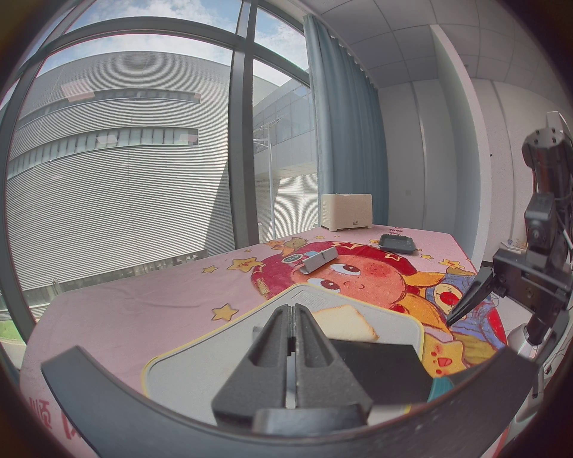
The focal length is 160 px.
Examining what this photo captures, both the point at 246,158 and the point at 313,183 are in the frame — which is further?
the point at 313,183

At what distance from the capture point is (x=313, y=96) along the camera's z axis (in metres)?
0.976

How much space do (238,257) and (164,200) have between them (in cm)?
55.6

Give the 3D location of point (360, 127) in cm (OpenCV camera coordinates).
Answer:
(80.1, -108.4, 139.4)

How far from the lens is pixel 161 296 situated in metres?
0.207

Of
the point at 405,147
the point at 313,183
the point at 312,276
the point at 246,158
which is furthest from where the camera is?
the point at 405,147

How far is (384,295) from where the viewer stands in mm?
208

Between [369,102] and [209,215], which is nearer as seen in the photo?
[209,215]

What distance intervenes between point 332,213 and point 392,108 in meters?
2.941

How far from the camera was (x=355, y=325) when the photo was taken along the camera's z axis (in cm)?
14.3

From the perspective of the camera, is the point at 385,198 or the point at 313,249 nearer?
the point at 313,249

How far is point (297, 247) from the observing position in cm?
46.9

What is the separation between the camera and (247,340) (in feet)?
0.464

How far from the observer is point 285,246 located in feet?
1.594

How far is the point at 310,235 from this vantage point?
0.606m

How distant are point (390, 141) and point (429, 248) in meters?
2.743

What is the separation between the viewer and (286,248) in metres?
0.466

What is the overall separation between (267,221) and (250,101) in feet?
2.394

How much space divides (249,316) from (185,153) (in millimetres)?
824

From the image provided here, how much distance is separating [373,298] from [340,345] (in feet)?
0.397

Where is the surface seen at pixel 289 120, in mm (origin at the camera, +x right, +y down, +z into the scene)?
(29, -825, 1045)

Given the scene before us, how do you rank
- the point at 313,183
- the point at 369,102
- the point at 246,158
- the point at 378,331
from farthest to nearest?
the point at 369,102 > the point at 313,183 > the point at 246,158 > the point at 378,331

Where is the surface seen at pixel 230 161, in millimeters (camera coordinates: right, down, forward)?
(-315, -380, 811)
